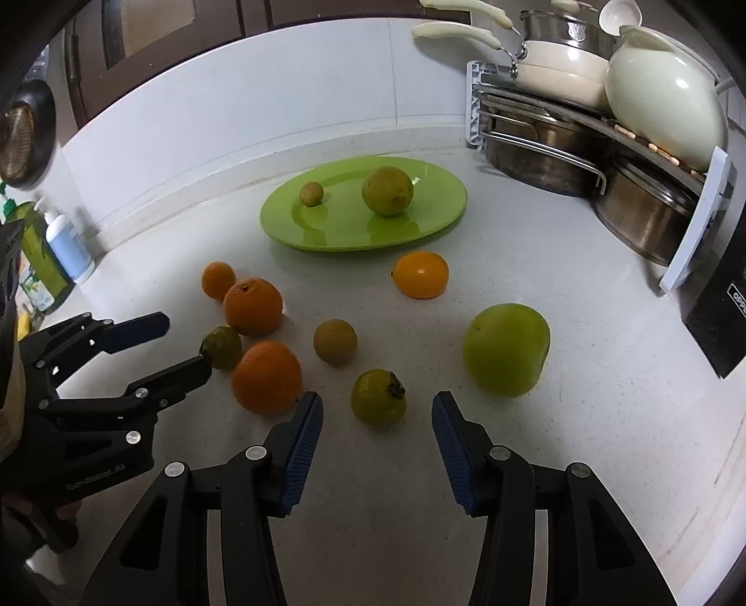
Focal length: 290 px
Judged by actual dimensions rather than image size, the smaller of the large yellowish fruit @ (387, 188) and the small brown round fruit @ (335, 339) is the small brown round fruit.
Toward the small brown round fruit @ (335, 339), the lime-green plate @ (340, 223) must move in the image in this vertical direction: down.
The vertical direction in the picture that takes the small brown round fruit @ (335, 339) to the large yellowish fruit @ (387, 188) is up.
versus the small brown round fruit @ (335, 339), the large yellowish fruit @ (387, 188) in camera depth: farther
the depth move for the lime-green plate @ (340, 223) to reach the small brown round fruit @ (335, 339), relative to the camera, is closer
